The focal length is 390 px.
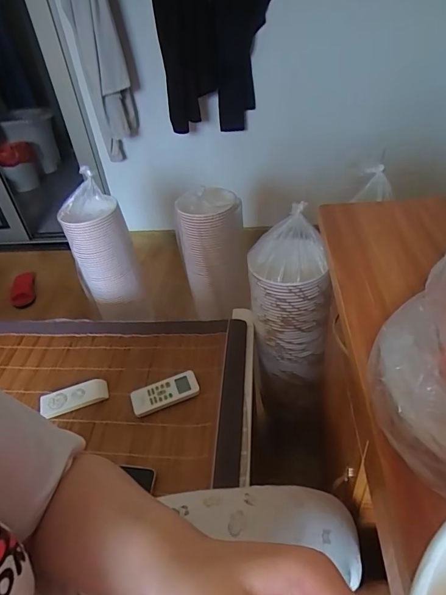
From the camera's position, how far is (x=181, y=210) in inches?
41.07

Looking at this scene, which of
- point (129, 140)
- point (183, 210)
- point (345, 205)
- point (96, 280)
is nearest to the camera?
point (345, 205)

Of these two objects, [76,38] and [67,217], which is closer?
[67,217]

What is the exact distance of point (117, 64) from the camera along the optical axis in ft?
4.908

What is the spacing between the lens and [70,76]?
1604 millimetres

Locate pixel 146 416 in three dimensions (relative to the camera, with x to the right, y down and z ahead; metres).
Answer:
(-0.146, 0.228, 0.744)

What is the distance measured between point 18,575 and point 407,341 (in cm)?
32.5

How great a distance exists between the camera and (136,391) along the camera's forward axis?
77.2 centimetres

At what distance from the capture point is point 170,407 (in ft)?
2.452

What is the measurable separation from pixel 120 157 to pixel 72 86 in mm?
328

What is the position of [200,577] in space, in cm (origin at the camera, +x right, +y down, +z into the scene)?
(-1.0, 13.1, 18.2)

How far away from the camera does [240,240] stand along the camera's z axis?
1.053m

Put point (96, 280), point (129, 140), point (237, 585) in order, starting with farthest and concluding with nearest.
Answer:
point (129, 140) → point (96, 280) → point (237, 585)

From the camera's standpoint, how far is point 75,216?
107.5 centimetres

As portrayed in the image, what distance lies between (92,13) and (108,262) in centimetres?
95.3

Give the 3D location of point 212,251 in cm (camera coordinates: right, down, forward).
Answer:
(-2.8, -12.9, 109.2)

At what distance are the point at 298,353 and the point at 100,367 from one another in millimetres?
435

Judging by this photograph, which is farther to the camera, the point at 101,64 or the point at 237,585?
the point at 101,64

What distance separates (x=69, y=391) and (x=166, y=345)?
22.1 centimetres

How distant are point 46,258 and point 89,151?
0.606m

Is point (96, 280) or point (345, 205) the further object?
point (96, 280)

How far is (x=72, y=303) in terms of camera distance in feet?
6.484

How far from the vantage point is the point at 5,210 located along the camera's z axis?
208.2 centimetres
